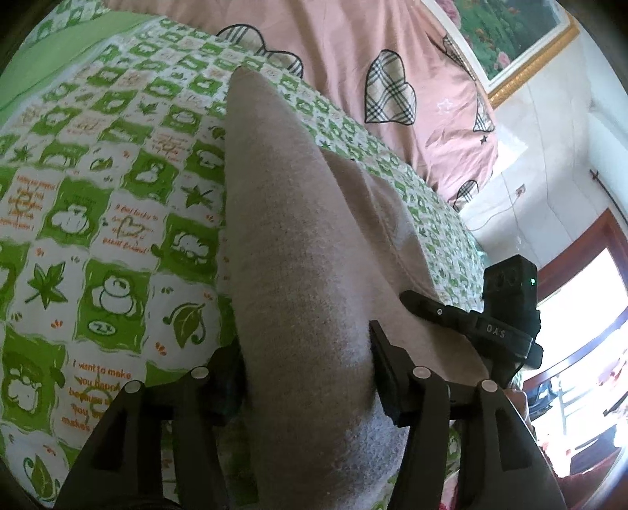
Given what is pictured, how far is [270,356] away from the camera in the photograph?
85mm

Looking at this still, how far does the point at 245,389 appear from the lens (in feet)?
0.29

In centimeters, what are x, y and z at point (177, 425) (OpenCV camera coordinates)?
(-3.7, 4.6, 5.0)

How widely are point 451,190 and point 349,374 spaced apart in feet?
3.03

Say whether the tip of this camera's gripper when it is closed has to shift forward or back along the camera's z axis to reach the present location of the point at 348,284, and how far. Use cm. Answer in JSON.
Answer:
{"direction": "back", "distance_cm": 2.1}

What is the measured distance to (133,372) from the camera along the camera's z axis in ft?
0.27

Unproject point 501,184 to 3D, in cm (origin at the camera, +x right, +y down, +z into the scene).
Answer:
(117.5, -48.3, 107.5)

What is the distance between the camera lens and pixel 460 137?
2.029ft

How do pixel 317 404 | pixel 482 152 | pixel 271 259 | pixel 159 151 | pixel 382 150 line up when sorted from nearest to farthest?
pixel 317 404 < pixel 271 259 < pixel 159 151 < pixel 382 150 < pixel 482 152

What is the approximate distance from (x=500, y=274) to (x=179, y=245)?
1.029 feet

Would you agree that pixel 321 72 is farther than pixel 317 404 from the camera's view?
Yes

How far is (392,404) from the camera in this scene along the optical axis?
72mm

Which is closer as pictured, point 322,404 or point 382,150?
point 322,404

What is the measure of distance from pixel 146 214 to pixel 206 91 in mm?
212

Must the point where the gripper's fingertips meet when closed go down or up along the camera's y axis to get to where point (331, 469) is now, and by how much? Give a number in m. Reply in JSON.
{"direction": "down", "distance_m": 0.040}

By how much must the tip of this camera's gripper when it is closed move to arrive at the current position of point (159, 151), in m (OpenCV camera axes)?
(-0.121, -0.126, 0.024)

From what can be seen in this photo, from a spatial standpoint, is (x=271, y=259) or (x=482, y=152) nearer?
(x=271, y=259)

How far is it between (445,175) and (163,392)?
913 mm

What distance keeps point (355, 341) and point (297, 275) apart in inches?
1.40

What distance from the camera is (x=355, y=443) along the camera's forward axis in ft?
0.23

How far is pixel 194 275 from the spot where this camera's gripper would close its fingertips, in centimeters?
7.3

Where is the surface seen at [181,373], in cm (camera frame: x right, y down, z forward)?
(-6.2, 5.4, 9.9)

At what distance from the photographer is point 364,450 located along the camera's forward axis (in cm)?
7.1

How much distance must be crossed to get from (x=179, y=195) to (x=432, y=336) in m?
0.23

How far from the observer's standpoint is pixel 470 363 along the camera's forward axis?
166 millimetres

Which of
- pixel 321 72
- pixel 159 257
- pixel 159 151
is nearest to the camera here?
pixel 159 257

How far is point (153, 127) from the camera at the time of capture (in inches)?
6.21
